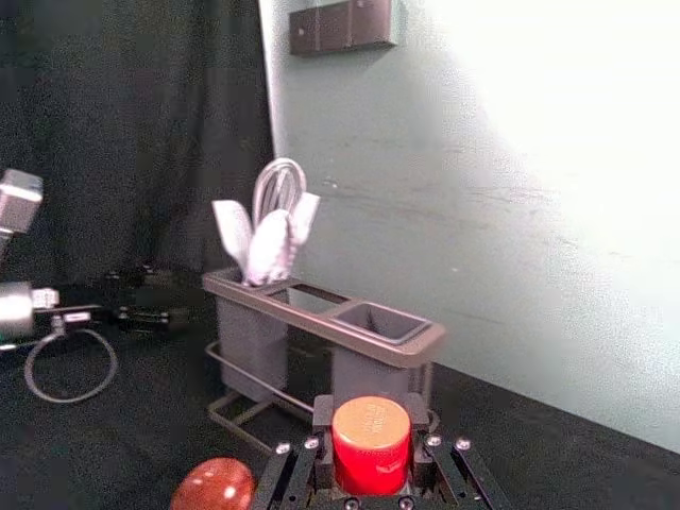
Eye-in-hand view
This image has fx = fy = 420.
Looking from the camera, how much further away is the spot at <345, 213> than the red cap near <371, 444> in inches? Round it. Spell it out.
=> thirty-four inches
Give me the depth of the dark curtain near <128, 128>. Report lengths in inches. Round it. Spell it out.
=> thirty-three inches
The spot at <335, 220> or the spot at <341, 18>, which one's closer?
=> the spot at <341, 18>
